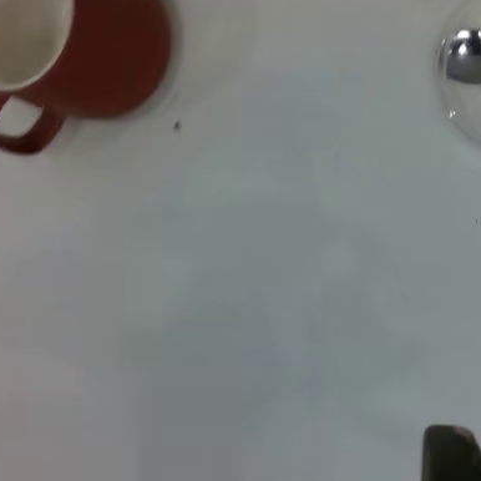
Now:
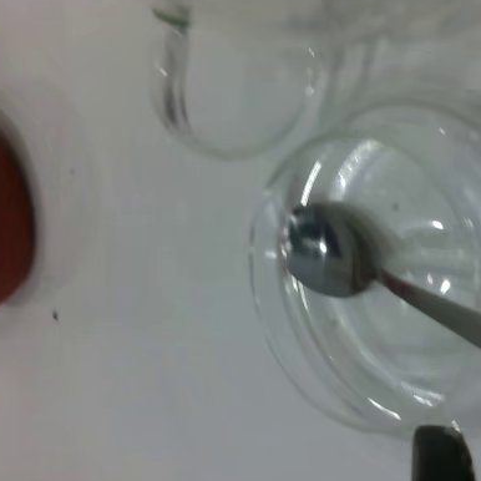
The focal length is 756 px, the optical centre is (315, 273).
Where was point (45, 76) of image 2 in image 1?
out of view
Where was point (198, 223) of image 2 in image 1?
[360, 46]
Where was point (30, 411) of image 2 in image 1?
[123, 212]
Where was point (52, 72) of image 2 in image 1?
out of view
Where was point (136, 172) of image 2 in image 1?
[302, 12]
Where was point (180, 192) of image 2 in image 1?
[345, 25]
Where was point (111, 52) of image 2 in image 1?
out of view
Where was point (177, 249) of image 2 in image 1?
[334, 65]
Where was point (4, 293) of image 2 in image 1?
[138, 104]
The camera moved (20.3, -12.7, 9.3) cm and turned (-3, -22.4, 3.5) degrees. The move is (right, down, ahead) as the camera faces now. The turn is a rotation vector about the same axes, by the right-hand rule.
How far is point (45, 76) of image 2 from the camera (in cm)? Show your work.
Same point in image 1: out of view, so can't triangulate
Estimated depth ≈ 30.8 cm
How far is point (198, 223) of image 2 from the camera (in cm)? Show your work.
Same point in image 1: (360, 46)
Lens distortion: small
Without the rotation = (360, 46) rotated by (3, 22.4, -3.5) degrees = (666, -38)
Disparity in x = 666 − 198 = 468 px
Pixels from centre = 666 − 315 = 351 px
Depth = (focal length × move right − pixels from centre × move ahead) / disparity = (756 × 20.3 − 351 × 9.3) / 468 = (15346.8 − 3264.3) / 468 = 12082.5 / 468 = 25.8 cm
